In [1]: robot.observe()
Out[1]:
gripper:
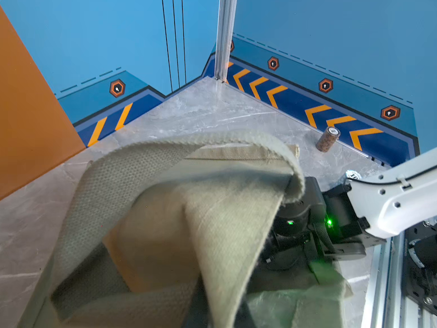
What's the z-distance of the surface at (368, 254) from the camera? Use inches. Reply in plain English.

17 in.

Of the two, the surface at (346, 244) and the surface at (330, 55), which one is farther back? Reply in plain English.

The surface at (330, 55), I'd say.

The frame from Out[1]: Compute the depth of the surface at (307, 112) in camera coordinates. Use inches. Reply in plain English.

About 28 in from the camera.

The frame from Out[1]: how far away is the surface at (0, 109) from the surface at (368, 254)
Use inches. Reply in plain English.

About 31 in.

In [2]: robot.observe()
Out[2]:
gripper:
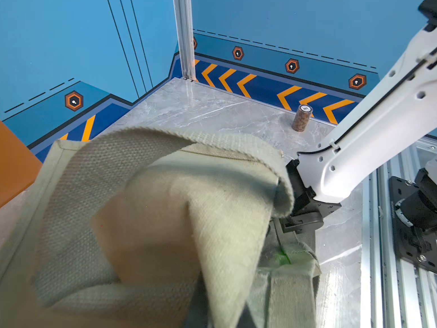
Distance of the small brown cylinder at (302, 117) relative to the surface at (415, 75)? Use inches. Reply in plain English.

Roughly 16 in in a straight line.

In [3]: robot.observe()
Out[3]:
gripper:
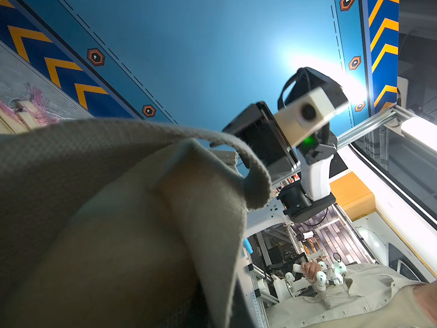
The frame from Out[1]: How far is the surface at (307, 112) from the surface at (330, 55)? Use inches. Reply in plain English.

~8 in

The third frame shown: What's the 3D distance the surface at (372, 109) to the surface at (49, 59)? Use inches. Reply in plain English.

It comes to 45 in.

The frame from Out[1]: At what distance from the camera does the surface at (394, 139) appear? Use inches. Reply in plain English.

24 in from the camera.

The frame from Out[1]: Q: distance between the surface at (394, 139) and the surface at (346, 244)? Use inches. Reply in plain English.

Straight line: 22 in.

